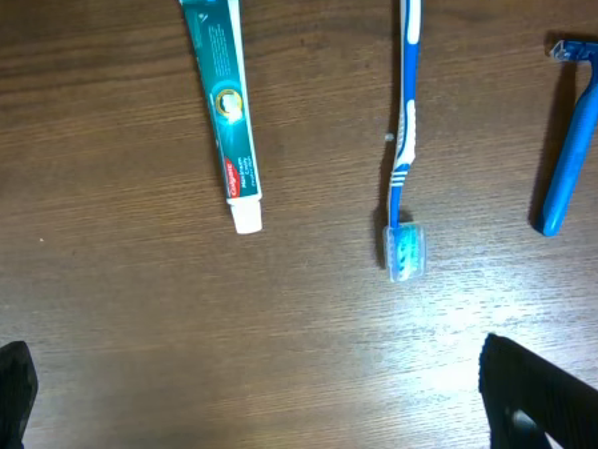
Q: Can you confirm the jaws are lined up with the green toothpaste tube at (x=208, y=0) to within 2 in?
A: no
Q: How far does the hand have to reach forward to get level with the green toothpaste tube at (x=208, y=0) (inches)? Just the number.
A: 8.0
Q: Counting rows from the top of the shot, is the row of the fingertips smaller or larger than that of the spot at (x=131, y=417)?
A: smaller
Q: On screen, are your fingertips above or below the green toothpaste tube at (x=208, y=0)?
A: below
